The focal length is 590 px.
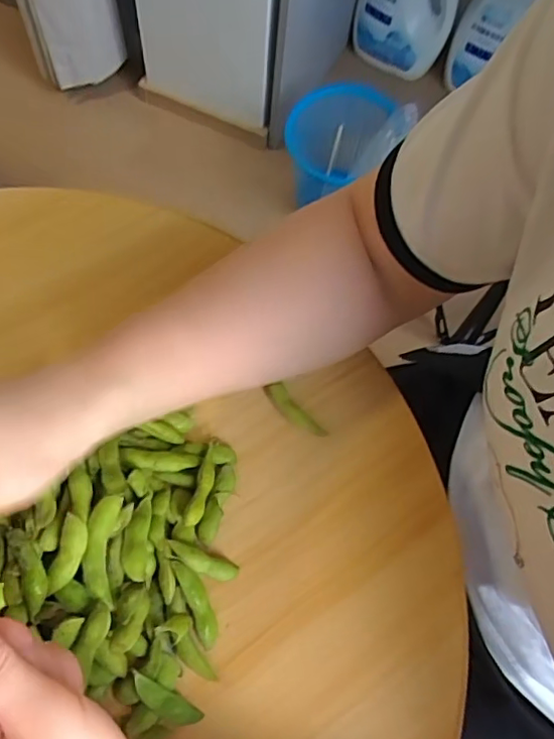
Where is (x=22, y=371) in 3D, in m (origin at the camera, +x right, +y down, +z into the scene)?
(-0.184, 0.004, 0.413)

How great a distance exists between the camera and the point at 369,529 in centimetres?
36.8

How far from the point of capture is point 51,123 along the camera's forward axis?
1.431 m

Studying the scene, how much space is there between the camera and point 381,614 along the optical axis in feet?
1.142

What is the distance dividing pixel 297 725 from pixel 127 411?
0.208m

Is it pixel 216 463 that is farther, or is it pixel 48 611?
pixel 216 463

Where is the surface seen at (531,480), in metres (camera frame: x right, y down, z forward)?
(0.125, 0.057, 0.295)

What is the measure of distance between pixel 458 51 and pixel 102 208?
4.057 ft

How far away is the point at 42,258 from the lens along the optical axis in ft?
1.430

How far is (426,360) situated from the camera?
61.8cm

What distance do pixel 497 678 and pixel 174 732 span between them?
26.5 centimetres

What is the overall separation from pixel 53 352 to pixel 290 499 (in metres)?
0.200

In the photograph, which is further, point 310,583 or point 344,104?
point 344,104

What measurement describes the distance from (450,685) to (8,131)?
4.869 feet

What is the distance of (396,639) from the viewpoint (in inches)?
13.47

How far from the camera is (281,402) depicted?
0.396 m

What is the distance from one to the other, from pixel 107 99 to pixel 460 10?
80.6 cm

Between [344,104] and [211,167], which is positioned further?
[211,167]

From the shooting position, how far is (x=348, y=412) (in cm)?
40.5

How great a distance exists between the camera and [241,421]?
39.4cm

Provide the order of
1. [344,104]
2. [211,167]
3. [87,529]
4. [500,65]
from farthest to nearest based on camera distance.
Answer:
1. [211,167]
2. [344,104]
3. [87,529]
4. [500,65]

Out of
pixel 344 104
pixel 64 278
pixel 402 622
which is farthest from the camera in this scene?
pixel 344 104

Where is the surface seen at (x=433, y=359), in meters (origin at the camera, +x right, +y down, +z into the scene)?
(0.158, -0.005, 0.617)
